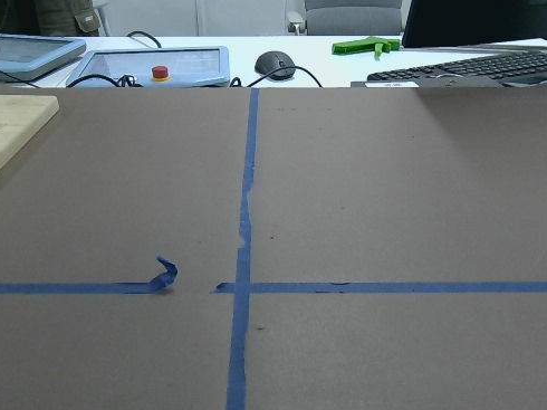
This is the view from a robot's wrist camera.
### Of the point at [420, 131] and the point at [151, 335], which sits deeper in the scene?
the point at [420, 131]

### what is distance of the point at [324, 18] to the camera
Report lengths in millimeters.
2192 mm

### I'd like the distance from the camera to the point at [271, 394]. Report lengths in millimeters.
275 mm

